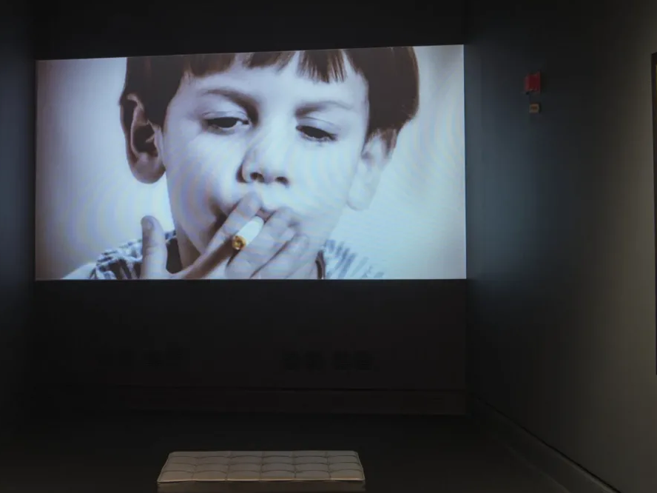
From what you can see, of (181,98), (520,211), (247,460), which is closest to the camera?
(247,460)

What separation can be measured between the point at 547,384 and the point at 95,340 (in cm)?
306

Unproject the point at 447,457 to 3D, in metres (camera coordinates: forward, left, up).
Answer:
(4.69, -0.66, -1.19)

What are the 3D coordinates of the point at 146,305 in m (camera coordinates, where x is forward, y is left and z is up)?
(5.59, 1.29, -0.42)

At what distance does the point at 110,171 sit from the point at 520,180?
274cm

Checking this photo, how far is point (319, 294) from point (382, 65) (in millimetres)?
1635

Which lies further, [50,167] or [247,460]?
[50,167]

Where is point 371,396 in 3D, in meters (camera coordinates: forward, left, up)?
(5.66, -0.29, -1.03)

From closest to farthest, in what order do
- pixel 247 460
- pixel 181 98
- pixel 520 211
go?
pixel 247 460
pixel 520 211
pixel 181 98

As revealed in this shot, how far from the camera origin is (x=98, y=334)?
5603mm

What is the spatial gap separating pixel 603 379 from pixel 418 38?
9.26ft

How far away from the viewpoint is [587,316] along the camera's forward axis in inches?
153

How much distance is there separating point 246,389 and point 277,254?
98 centimetres

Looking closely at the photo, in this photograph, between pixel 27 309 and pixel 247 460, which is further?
pixel 27 309

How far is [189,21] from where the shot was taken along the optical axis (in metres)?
5.57

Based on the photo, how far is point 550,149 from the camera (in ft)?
14.1

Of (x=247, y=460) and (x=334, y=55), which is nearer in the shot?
(x=247, y=460)

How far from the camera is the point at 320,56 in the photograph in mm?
5559

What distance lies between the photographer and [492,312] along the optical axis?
520 centimetres

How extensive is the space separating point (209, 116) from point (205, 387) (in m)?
1.90

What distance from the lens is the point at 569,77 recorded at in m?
4.06

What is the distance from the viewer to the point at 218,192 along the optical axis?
5.51 metres

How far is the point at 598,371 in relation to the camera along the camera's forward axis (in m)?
3.76
